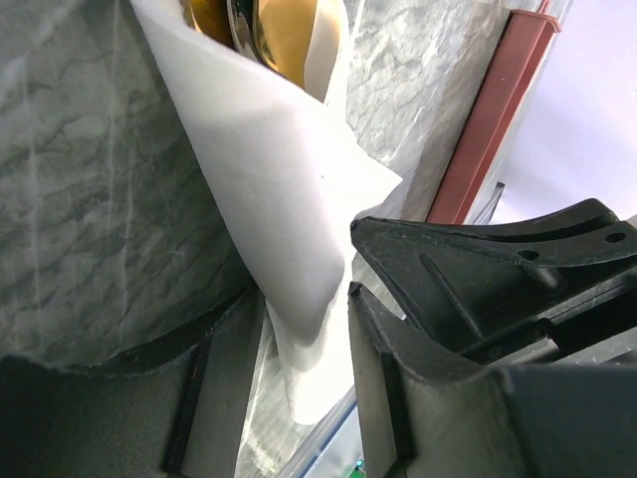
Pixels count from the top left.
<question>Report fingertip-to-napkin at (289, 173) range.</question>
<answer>6.9 cm.</answer>
